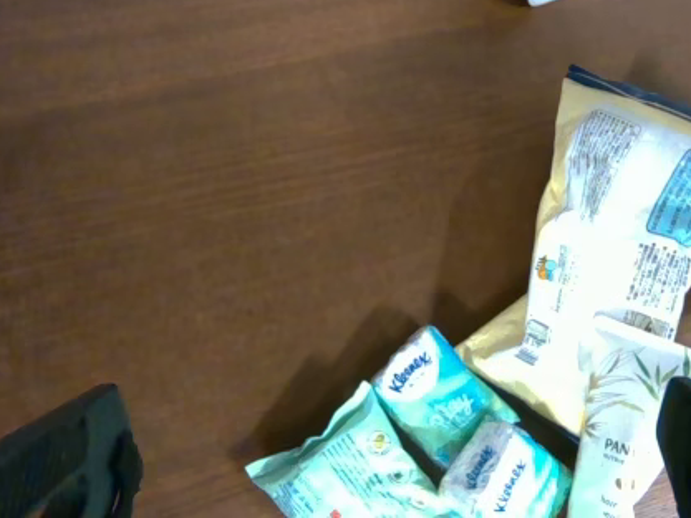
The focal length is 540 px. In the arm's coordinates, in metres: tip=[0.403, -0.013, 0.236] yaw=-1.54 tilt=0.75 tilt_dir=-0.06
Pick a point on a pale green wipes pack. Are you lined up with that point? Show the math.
Pale green wipes pack: at (350, 475)
Going straight down, the gripper lands at: (364, 392)
Error right in the image ≈ -0.007 m
Error up in the image ≈ -0.043 m
Image right, in the arm's axes = (cos(yaw), sin(yaw)) = (cos(-1.54), sin(-1.54)) = (0.031, -1.000)
Image up, in the arm's axes = (-sin(yaw), cos(yaw)) = (1.000, 0.031)
Move = error right × image right + error up × image up = -0.007 × (0.031, -1.000) + (-0.043) × (1.000, 0.031) = (-0.043, 0.006) m
New position = tip + move = (0.403, -0.013) + (-0.043, 0.006) = (0.360, -0.007) m
Length of the move = √((-0.043)² + 0.006²) = 0.043 m
Lined up (within 0.02 m)? 0.043 ≥ 0.02, so no
